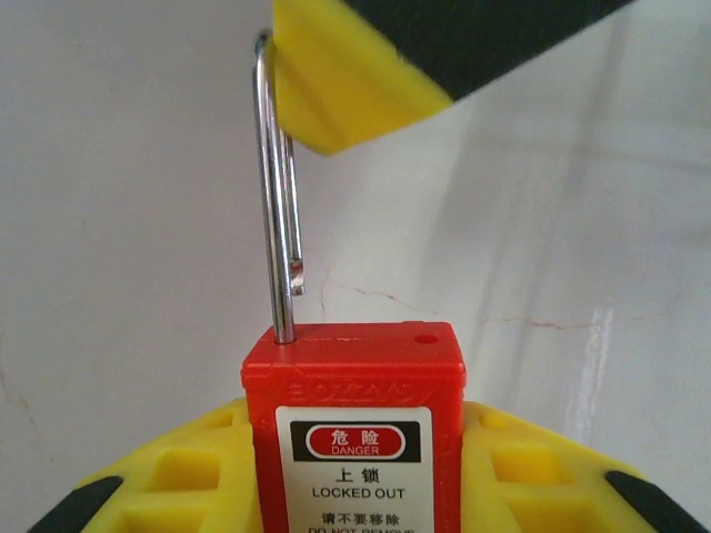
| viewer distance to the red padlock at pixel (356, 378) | 2.8 inches |
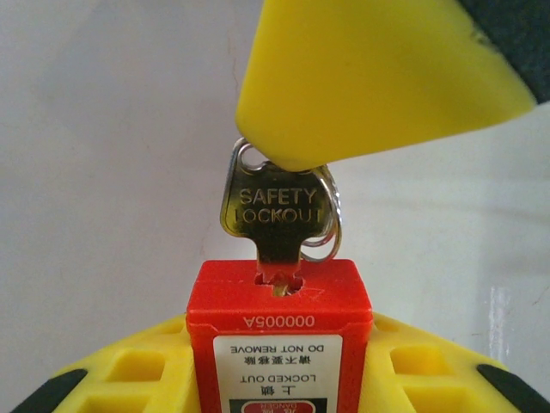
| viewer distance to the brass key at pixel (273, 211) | 2.9 inches |
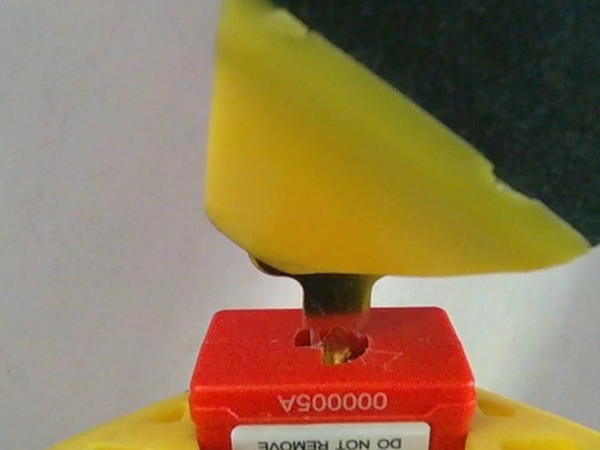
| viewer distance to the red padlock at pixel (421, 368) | 2.7 inches |
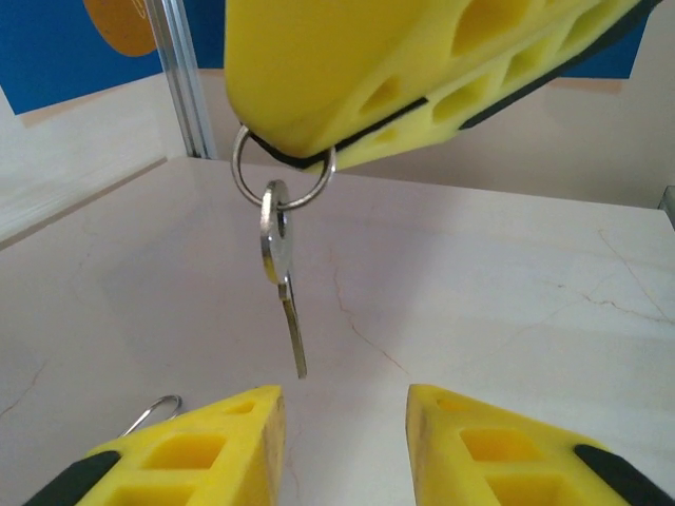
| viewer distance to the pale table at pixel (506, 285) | 14.8 inches |
